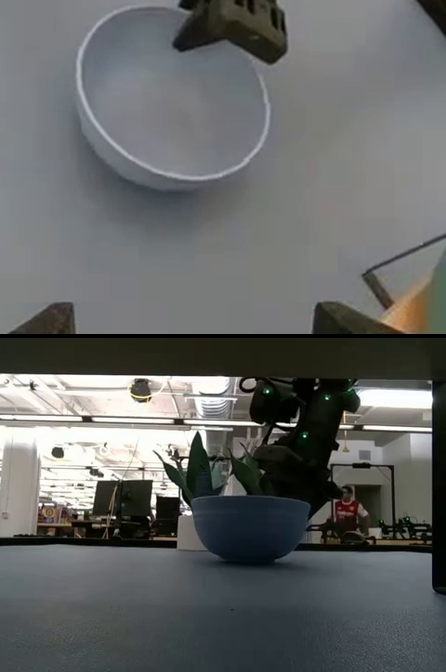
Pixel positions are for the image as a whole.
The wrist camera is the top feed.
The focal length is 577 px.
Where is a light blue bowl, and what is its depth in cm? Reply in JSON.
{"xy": [175, 116], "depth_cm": 50.1}
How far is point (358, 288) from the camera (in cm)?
50.3
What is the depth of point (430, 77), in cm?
63.0
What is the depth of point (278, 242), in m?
0.493
